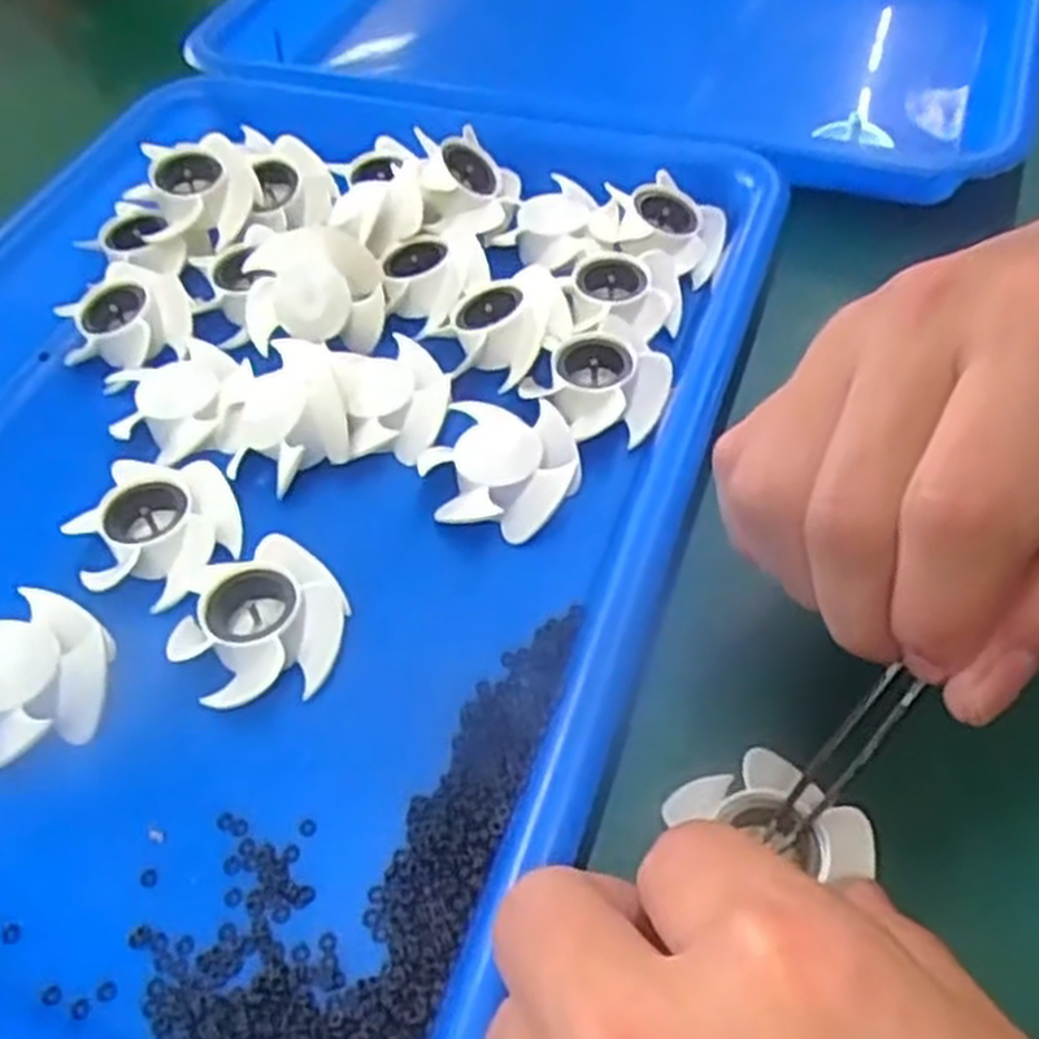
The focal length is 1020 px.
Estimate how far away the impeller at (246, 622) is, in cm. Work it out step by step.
Opposite edges: (169, 636), (344, 635)
True size ≈ 4.5 cm
Size in the image = √((344 - 169)² + (636 - 635)²) = 175 px
Distance = focal length · true size / size in the image = 1020 · 4.5 / 175 = 26.2 cm
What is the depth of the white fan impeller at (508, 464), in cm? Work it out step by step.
Opposite edges: (417, 470), (581, 470)
True size ≈ 4.7 cm
Size in the image = 581 - 417 = 164 px
Distance = focal length · true size / size in the image = 1020 · 4.7 / 164 = 29.2 cm
